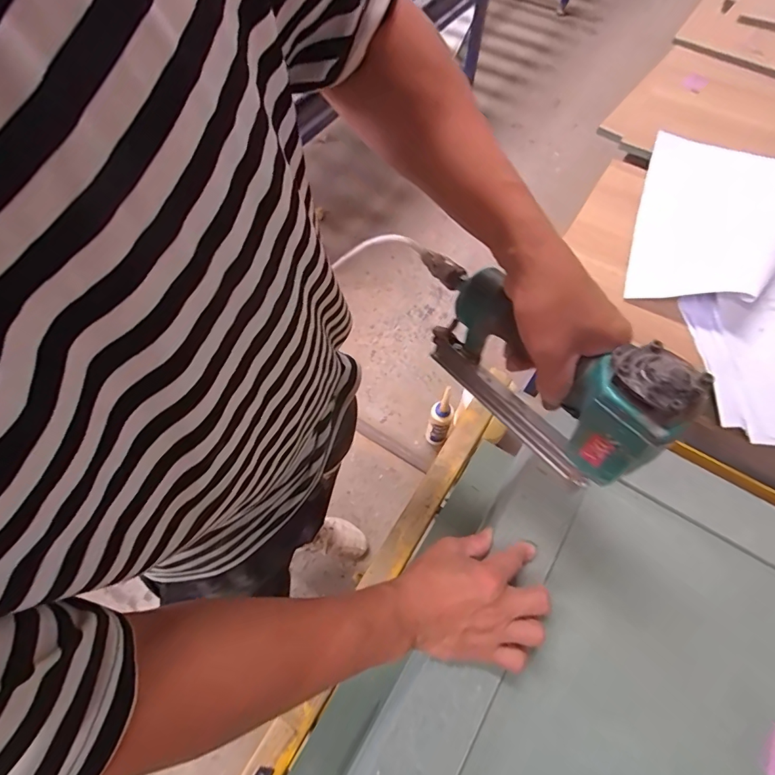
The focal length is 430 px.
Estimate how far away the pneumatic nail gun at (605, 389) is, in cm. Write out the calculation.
Edges: (422, 257), (709, 391)
Physical size ≈ 28.0 cm
Size in pixels = √((709 - 422)² + (391 - 257)²) = 317 px
Depth = focal length × physical size / size in pixels = 430 × 28.0 / 317 = 38.0 cm
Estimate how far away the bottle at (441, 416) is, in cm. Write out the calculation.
Edges: (448, 386), (434, 446)
Physical size ≈ 17.1 cm
Size in pixels = √((448 - 434)² + (446 - 386)²) = 62 px
Depth = focal length × physical size / size in pixels = 430 × 17.1 / 62 = 118.6 cm
